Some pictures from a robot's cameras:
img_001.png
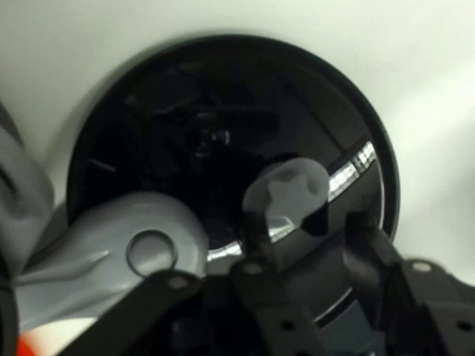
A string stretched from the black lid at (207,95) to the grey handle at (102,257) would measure 68 mm.
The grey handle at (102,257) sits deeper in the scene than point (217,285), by 46 mm.
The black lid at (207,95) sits 185 mm from the camera.
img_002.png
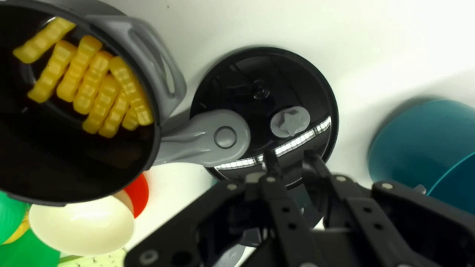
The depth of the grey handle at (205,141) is 208 mm.
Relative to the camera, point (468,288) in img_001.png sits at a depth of 129 mm.
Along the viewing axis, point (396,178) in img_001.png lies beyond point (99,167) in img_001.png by 29 mm.
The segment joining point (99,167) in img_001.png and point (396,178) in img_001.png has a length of 119 mm.
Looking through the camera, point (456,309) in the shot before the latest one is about 104 mm away.
